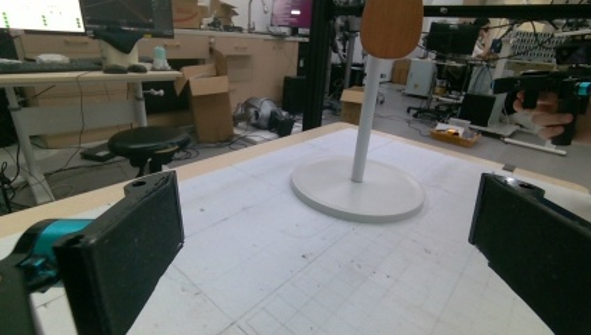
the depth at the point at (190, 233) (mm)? It's roughly 351 millimeters from the lens.
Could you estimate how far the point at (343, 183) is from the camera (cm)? That's 47.2 centimeters.
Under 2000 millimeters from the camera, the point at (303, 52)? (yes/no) No
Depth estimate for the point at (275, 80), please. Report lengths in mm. Its depth is about 3487 millimeters.
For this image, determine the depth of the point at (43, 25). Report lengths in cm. About 139.6 centimeters.
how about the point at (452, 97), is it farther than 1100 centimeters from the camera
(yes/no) No
